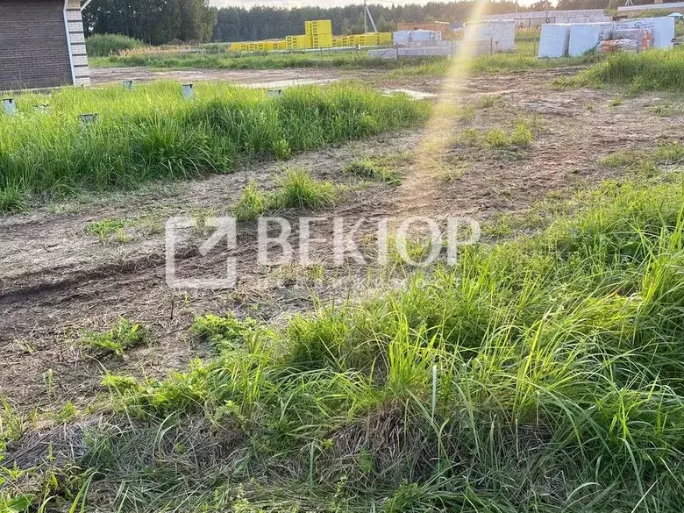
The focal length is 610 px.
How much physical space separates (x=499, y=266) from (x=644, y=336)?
882 millimetres

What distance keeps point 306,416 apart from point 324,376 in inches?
9.9

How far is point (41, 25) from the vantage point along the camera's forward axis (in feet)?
46.2

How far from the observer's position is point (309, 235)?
15.3 feet

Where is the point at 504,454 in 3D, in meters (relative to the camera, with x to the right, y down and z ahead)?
(0.56, 0.69, 2.15)

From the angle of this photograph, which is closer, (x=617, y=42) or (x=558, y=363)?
(x=558, y=363)

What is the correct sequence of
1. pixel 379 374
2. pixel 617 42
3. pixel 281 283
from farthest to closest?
pixel 617 42 → pixel 281 283 → pixel 379 374

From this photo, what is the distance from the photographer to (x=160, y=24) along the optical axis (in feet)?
182

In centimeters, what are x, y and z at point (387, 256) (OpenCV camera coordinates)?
(30, 0, 409)

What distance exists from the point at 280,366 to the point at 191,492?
0.68m

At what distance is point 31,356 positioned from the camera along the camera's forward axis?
3.00 meters

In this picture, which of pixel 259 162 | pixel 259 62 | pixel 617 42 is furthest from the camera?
pixel 259 62

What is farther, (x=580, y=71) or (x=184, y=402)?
(x=580, y=71)

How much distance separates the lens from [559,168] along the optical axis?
627 cm

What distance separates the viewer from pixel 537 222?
182 inches

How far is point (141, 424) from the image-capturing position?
2.40m

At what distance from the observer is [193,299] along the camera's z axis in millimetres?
3602

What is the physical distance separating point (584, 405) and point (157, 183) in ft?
15.6

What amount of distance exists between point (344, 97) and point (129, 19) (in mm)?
54271

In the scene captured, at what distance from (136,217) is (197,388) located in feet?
9.58

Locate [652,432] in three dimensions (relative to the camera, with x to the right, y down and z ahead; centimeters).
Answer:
(105, 60, 212)

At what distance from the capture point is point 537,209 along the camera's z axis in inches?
195

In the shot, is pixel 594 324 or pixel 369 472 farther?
pixel 594 324
